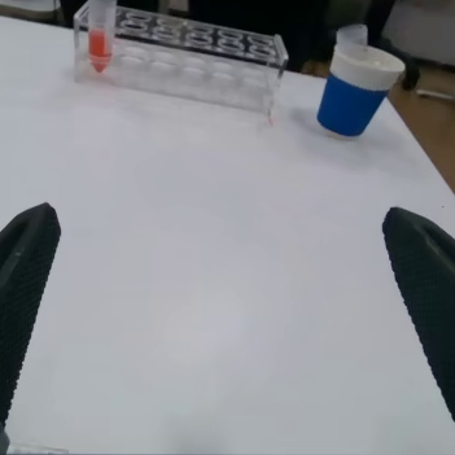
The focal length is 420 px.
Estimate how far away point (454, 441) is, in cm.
24.7
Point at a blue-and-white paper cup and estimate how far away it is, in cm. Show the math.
Location: (367, 69)
Endpoints: (348, 137), (372, 48)
Span in the image = √((372 - 348)² + (137 - 48)²) = 92 px
Real span ≈ 10.2 cm
Depth = focal length × real span / span in the image = 420 × 10.2 / 92 = 46.6 cm
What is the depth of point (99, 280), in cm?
28.8
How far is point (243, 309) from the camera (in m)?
0.291
